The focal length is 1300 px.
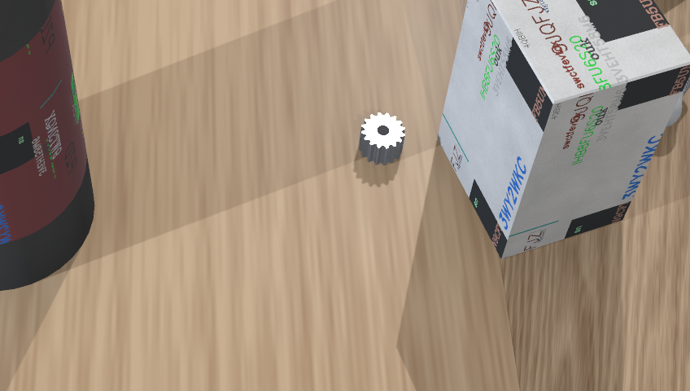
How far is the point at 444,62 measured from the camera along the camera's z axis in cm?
68.8

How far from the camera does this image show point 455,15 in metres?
0.707

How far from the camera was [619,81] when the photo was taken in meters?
0.528

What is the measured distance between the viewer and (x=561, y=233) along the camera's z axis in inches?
24.59

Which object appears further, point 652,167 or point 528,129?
point 652,167

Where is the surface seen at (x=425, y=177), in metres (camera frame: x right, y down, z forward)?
(0.040, -0.009, 0.646)

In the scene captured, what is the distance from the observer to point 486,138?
598 mm

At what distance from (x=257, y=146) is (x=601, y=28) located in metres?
0.190

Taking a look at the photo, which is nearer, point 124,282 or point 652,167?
point 124,282

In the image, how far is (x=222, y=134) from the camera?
65.2 cm

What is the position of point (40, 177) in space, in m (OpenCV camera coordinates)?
(-0.127, -0.008, 0.541)

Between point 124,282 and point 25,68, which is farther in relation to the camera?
point 124,282

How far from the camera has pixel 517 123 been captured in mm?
559

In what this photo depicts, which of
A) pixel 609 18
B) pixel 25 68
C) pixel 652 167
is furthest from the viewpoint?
pixel 652 167

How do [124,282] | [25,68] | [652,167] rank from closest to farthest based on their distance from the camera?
[25,68], [124,282], [652,167]

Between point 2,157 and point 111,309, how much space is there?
0.354 ft

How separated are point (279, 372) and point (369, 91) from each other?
6.56 inches

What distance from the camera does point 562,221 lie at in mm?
614

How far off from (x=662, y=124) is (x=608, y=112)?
0.041 meters

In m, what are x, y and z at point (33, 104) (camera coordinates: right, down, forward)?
(-0.121, -0.035, 0.505)

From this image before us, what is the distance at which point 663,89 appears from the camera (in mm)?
546

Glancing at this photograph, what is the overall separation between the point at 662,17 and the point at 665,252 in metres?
0.134

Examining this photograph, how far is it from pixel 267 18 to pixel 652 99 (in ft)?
0.762
